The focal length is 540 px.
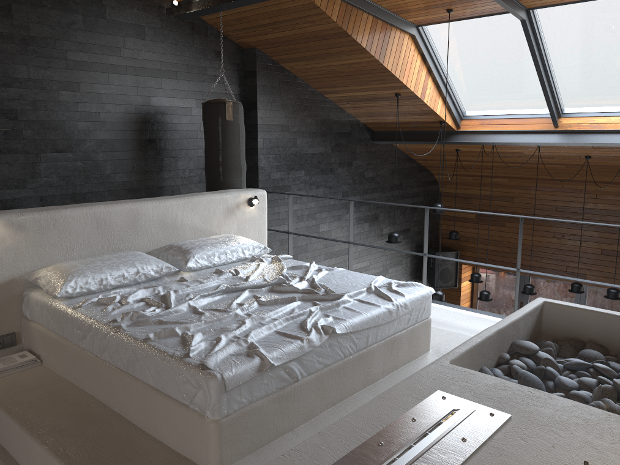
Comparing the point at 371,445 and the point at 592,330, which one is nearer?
the point at 371,445

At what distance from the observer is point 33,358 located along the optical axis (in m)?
3.30

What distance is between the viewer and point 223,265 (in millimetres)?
4109

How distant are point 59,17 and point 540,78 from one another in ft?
16.4

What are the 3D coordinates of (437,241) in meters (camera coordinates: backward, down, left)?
(-10.33, 0.17, -2.43)

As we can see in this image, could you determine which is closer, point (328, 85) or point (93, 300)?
point (93, 300)

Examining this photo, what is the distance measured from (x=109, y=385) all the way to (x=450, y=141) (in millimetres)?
6002

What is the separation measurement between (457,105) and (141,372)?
6.01m

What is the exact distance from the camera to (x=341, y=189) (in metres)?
7.98

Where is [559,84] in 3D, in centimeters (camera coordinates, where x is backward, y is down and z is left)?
(-634, -174, -292)

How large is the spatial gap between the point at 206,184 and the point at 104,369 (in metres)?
3.12

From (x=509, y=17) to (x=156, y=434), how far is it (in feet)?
18.0

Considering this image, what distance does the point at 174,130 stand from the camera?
5.94 meters

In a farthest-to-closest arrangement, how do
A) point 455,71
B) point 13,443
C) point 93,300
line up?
point 455,71 → point 93,300 → point 13,443

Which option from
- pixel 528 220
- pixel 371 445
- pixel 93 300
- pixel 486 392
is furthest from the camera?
pixel 528 220

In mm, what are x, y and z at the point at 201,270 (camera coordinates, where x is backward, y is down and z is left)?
(-3943, 278, 791)

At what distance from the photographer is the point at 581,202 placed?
858 centimetres

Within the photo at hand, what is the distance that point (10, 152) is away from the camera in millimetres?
4698

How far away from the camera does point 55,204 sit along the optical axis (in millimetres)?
5046

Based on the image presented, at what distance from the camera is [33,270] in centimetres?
353

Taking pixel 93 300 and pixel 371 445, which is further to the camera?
pixel 93 300

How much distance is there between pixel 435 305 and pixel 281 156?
9.56 feet

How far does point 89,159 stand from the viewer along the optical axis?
17.2ft
